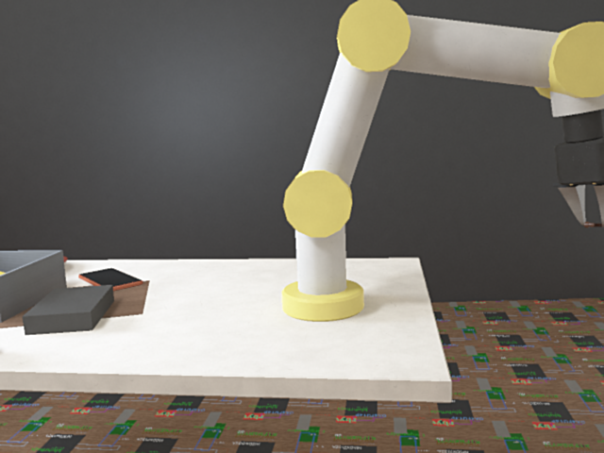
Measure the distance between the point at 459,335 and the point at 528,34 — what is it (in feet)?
7.860

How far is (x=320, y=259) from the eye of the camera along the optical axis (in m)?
0.886

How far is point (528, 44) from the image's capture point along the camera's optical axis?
2.657ft

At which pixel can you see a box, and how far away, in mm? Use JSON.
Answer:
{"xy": [69, 310], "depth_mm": 881}

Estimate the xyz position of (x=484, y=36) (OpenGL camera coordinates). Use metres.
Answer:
(0.258, 0.269, -0.813)

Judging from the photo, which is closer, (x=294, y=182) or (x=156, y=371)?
(x=156, y=371)

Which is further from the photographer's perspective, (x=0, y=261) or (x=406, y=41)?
(x=0, y=261)

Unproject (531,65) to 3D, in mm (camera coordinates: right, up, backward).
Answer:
(326, 228, -815)

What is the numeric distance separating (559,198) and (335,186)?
2.957 metres

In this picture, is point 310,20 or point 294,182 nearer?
point 294,182

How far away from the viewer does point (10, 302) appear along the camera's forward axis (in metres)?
0.958

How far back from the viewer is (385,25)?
801mm

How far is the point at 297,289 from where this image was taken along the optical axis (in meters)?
0.933

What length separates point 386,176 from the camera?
3.417m

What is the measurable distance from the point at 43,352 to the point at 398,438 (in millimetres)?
1560

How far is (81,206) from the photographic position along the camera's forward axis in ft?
11.515

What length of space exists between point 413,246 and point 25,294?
108.10 inches

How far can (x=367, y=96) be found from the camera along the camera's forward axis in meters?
0.842
